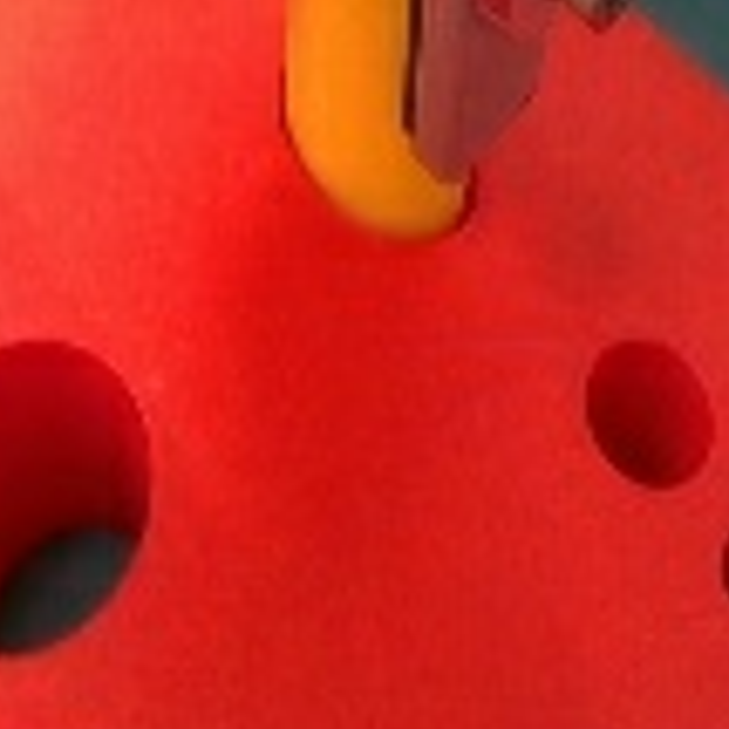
Q1. the depth at the surface at (255, 241)? (in millimetres)
A1. Roughly 160 mm.

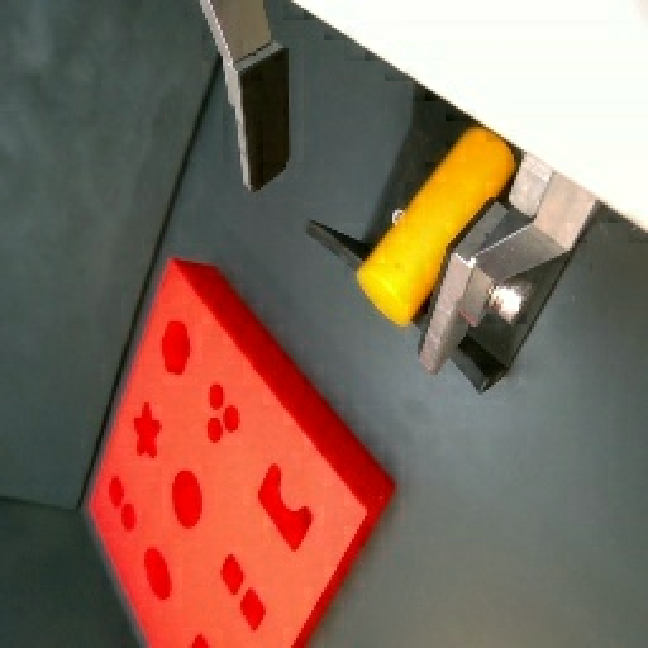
Q2. the depth at the surface at (545, 287)? (in millimetres)
A2. Roughly 229 mm.

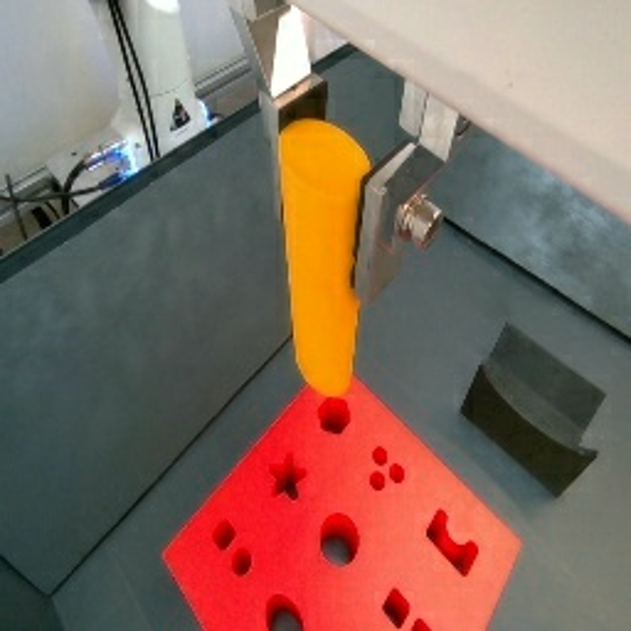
Q3. the depth at the surface at (292, 112)? (in millimetres)
A3. Roughly 135 mm.

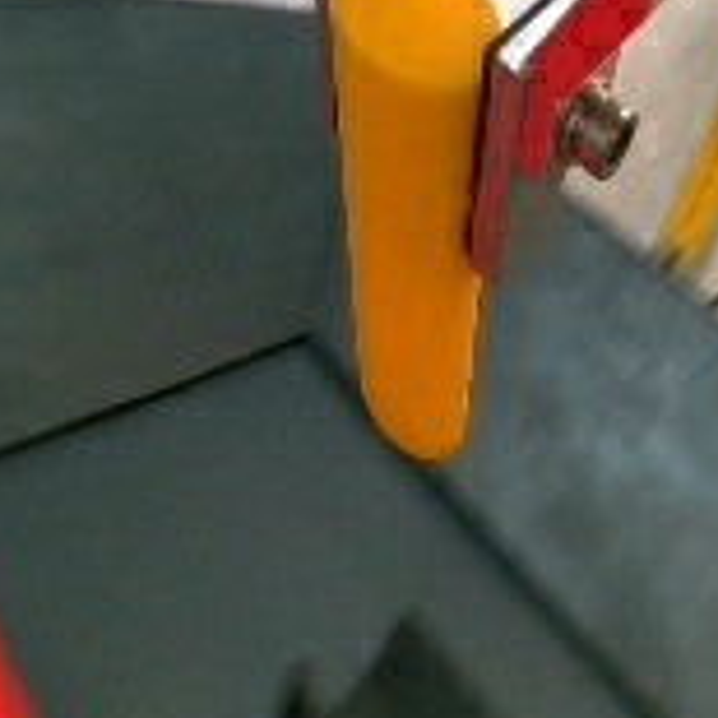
Q4. the depth at the surface at (641, 368)? (in millimetres)
A4. Roughly 522 mm.

